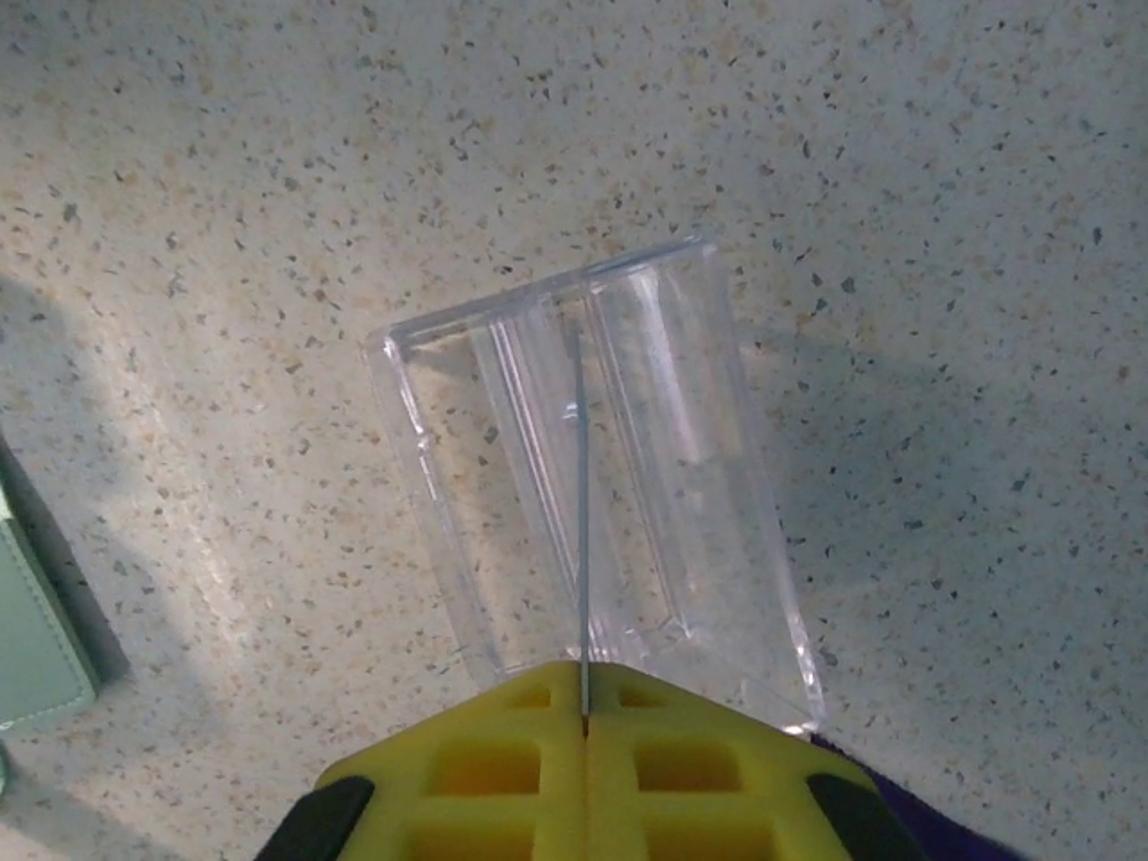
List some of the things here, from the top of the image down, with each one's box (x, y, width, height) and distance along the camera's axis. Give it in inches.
1. clear plastic tray: [366, 237, 457, 495]; 8.0 in
2. light green case: [0, 490, 97, 245]; 7.7 in

